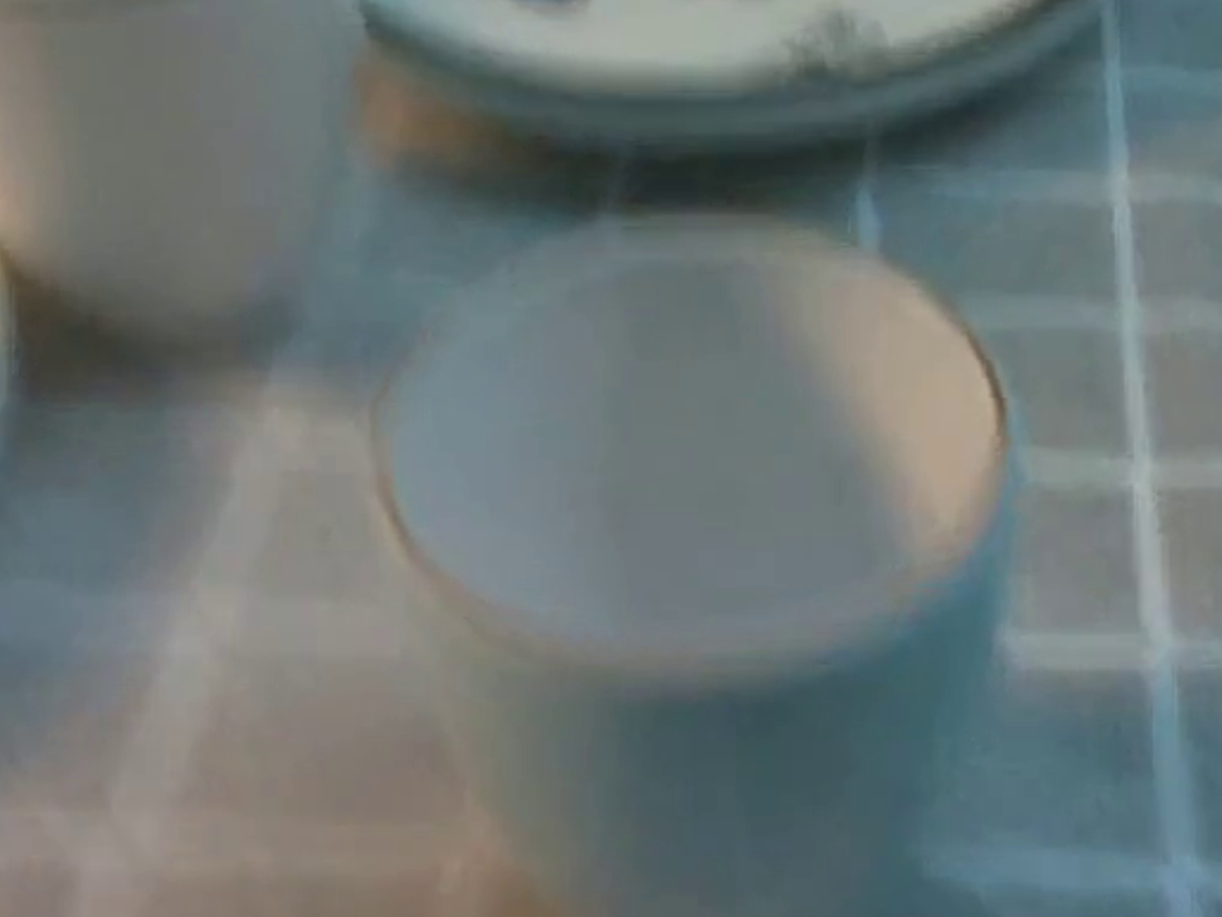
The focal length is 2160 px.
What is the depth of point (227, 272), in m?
0.366
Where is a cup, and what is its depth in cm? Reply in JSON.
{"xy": [691, 427], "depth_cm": 29.1}
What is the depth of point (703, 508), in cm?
29.9
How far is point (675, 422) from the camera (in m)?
0.290
